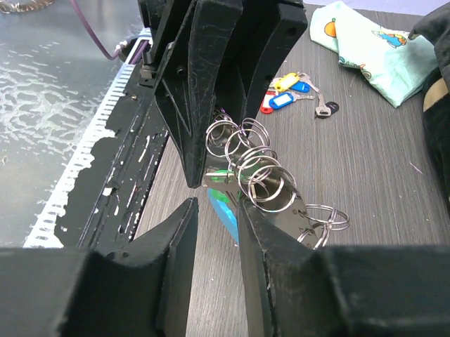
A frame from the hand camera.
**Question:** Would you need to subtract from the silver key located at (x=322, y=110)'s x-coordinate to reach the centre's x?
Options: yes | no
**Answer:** yes

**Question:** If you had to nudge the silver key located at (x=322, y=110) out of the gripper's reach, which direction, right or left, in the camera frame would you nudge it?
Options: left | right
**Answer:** right

